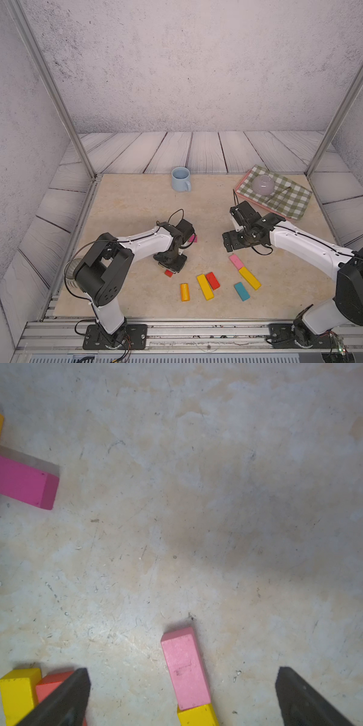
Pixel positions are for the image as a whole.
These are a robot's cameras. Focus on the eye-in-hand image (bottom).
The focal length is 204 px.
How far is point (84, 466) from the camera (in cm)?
17.6
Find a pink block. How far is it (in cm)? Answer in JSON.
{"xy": [186, 670], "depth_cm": 17.1}
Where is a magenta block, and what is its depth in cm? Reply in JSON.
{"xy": [16, 478], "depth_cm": 16.5}
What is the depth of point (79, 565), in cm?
18.3
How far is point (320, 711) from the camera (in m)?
0.066
